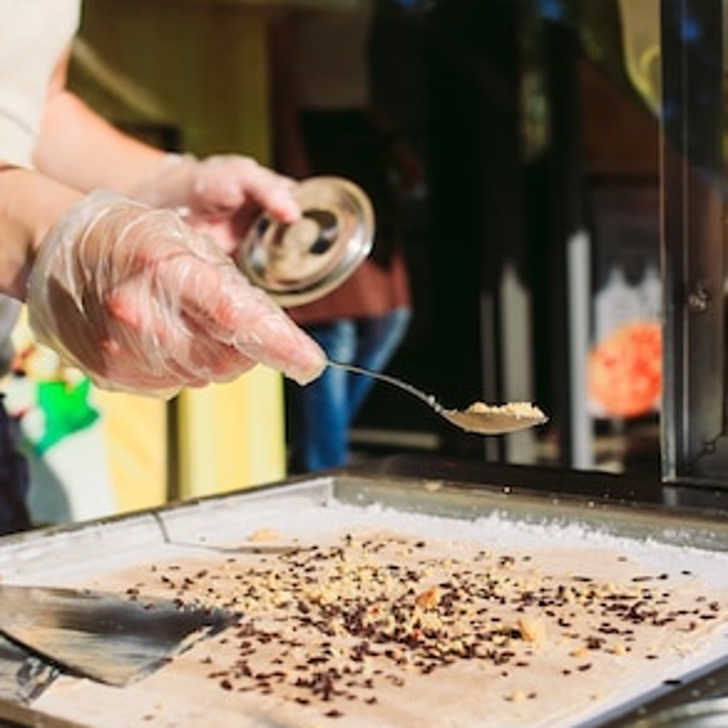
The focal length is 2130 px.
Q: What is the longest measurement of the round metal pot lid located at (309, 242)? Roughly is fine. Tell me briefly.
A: Around 0.1 m long.
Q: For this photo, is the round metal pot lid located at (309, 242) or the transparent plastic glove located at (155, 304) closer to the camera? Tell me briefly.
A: The transparent plastic glove, I think.
